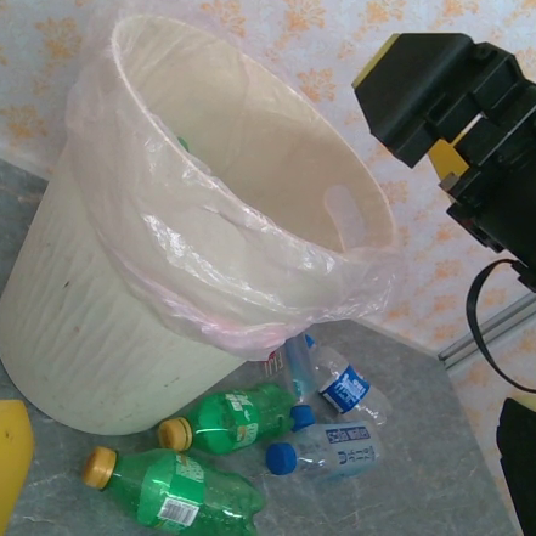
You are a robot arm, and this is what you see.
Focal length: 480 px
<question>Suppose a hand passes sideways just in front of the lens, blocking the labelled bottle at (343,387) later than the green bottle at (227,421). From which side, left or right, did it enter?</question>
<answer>left</answer>
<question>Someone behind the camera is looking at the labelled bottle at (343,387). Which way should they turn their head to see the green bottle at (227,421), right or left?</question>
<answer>left</answer>
